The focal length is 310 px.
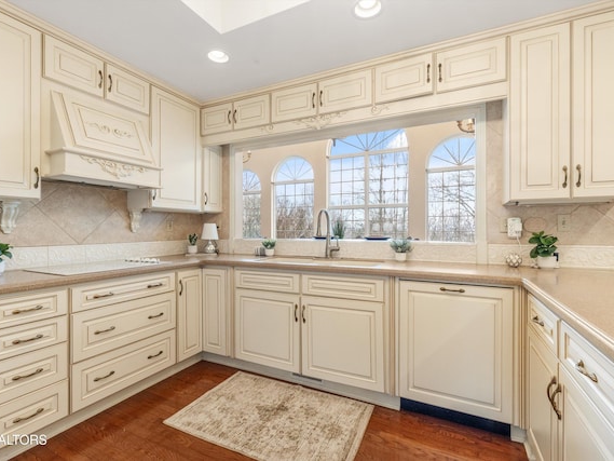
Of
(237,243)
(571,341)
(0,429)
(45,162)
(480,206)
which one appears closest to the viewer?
(571,341)

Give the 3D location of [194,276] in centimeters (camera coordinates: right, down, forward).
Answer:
(-97, 40, 265)

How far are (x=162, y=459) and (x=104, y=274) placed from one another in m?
1.09

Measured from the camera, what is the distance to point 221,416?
1952 mm

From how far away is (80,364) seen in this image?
5.97 feet

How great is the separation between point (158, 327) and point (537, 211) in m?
2.82

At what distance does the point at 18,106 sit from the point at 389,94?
235cm

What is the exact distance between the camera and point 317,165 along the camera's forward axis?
20.0 feet

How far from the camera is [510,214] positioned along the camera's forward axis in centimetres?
224

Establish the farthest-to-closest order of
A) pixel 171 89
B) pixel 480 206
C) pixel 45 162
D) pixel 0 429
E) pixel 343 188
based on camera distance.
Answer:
pixel 343 188 → pixel 171 89 → pixel 480 206 → pixel 45 162 → pixel 0 429

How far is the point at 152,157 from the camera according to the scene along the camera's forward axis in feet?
8.01

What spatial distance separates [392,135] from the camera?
567cm

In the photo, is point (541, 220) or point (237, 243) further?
point (237, 243)

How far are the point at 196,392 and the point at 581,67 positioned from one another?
10.4 ft

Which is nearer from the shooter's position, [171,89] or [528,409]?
[528,409]

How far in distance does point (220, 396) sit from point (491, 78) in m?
2.78

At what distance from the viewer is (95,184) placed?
2287mm

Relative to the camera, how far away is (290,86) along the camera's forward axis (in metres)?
2.64

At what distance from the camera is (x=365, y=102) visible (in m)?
2.37

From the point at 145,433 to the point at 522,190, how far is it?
8.74ft

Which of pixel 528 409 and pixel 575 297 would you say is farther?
pixel 528 409

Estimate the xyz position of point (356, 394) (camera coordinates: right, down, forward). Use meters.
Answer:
(0.34, 1.15, 2.22)

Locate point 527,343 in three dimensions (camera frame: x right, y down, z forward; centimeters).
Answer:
(118, 61, 173)
